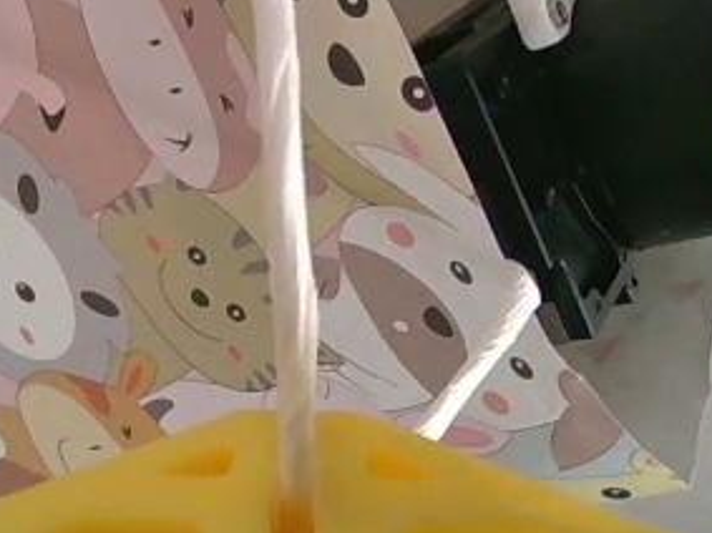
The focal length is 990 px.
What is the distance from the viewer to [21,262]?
21.3 centimetres

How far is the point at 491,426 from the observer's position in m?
0.181

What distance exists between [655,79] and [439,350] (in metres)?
0.064

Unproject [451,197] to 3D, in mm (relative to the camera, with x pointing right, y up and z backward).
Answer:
(14, 11, -152)

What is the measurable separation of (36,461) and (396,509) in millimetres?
201

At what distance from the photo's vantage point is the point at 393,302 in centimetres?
16.9

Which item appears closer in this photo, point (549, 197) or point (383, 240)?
point (383, 240)

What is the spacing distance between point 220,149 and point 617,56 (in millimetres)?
76

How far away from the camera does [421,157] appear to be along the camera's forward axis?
149mm

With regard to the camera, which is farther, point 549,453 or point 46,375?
point 46,375

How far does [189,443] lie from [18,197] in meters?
0.135

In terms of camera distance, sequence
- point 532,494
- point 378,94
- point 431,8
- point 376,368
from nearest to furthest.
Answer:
1. point 532,494
2. point 378,94
3. point 376,368
4. point 431,8

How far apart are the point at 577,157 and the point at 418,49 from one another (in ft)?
0.123

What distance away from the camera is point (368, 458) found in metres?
0.082

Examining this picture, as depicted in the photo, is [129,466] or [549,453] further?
[549,453]

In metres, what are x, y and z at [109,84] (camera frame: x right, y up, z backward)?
(-0.045, 0.033, -0.176)

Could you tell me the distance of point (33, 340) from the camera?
0.226m

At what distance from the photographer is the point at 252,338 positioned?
0.640ft

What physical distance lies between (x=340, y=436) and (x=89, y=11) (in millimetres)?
111

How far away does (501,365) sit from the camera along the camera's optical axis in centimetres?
17.0

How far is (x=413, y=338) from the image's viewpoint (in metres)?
0.173

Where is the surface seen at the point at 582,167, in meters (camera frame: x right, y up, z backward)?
(0.044, 0.020, -0.194)

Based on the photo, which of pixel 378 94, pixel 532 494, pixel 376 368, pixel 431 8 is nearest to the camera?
pixel 532 494
